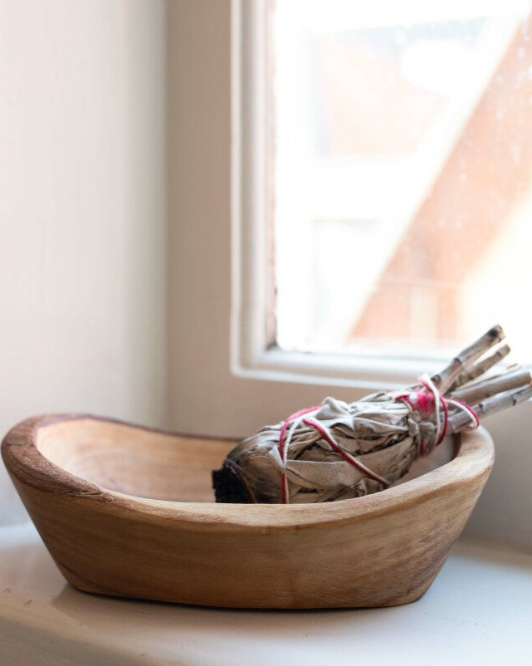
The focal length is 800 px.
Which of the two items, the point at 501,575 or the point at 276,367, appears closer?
the point at 501,575

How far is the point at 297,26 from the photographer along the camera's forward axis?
0.66 m

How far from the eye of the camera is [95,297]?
24.2 inches

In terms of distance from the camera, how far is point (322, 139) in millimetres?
671

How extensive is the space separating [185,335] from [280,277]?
0.30ft

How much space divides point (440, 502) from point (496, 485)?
16 cm

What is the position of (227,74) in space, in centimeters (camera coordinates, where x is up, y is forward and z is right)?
(21, 64, -3)

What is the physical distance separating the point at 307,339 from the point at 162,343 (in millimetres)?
122

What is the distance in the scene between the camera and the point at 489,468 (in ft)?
1.37

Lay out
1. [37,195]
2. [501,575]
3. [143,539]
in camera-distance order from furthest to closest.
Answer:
[37,195], [501,575], [143,539]

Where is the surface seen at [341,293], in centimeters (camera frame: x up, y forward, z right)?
(3, 67, 6)

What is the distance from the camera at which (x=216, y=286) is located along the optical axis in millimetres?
653

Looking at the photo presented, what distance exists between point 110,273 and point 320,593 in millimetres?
331

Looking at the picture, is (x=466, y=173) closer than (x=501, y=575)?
No

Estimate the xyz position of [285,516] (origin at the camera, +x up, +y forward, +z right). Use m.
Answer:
(-0.08, 0.37, 0.01)

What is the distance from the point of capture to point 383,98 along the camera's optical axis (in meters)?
0.63

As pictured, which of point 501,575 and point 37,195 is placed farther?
point 37,195

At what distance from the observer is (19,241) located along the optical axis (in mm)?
554

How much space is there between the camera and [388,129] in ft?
2.07

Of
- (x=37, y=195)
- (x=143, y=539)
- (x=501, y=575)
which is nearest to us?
(x=143, y=539)

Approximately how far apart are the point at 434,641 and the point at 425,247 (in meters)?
0.32

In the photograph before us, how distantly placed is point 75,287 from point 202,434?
0.15 metres

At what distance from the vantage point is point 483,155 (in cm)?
58
